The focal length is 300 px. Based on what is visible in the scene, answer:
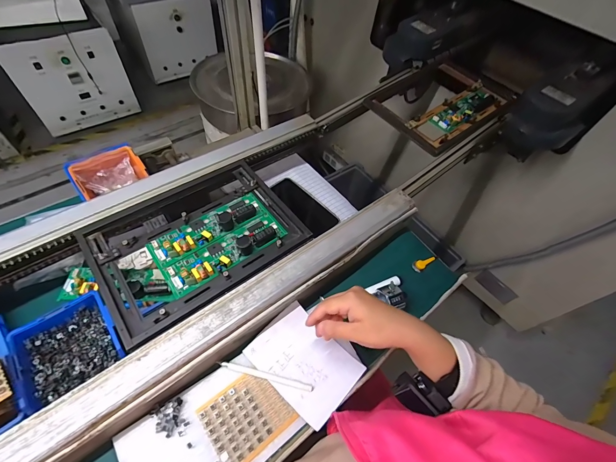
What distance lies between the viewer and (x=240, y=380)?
15.94 inches

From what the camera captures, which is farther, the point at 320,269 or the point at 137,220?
the point at 137,220

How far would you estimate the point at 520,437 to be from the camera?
8.95 inches

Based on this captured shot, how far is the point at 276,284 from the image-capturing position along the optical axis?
43.0 cm

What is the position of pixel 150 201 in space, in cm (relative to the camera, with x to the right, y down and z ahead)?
(-28.2, -5.3, 53.4)

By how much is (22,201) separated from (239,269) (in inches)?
66.42

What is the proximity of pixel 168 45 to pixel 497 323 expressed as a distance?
8.868ft

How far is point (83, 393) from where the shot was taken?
1.105ft

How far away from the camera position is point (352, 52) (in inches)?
47.77

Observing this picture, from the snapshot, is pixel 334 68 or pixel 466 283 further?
pixel 334 68

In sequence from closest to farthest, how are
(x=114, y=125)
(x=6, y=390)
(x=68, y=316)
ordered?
(x=6, y=390) < (x=68, y=316) < (x=114, y=125)

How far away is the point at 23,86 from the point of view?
61.19 inches

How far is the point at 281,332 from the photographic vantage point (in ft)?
1.460

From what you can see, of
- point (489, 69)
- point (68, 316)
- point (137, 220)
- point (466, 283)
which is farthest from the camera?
point (466, 283)

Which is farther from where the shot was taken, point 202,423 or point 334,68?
point 334,68

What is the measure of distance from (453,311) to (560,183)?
685 millimetres

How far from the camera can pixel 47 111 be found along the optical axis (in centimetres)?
166.4

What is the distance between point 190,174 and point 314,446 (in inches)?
19.42

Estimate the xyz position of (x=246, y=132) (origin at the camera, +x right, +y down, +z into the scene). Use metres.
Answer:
(-0.175, -0.279, 0.842)

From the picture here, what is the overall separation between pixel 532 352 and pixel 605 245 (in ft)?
2.500

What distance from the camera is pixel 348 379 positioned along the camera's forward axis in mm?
411

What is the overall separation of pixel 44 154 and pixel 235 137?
1.585 meters

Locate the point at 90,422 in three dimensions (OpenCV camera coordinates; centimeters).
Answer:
(-23.5, 20.8, 32.3)
